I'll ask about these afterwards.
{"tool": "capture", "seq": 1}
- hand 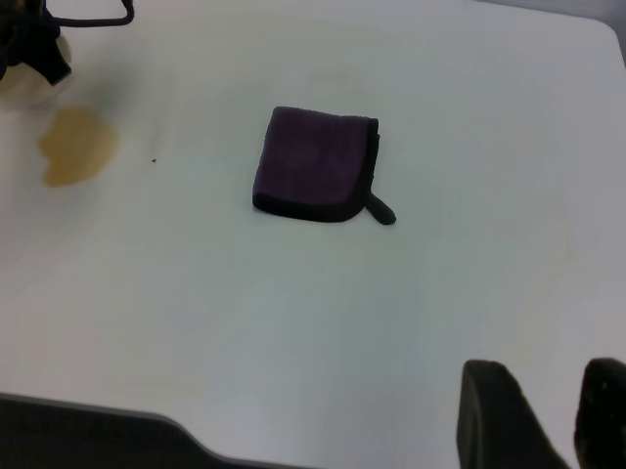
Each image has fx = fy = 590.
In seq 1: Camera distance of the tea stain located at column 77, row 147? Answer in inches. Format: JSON {"result_in": 23.1}
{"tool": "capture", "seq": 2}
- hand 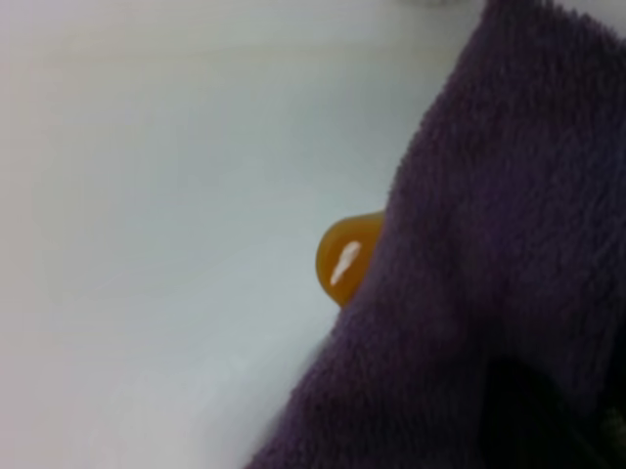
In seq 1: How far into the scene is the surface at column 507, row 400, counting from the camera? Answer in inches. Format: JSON {"result_in": 4.1}
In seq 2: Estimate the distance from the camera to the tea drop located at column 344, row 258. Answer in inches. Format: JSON {"result_in": 5.1}
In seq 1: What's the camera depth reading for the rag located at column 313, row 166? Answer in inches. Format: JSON {"result_in": 22.8}
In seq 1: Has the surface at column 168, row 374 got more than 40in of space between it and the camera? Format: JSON {"result": false}
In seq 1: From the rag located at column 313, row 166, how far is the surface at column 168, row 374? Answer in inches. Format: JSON {"result_in": 9.3}
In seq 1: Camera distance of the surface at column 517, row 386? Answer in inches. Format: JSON {"result_in": 19.4}
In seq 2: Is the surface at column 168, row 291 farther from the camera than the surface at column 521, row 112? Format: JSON {"result": true}
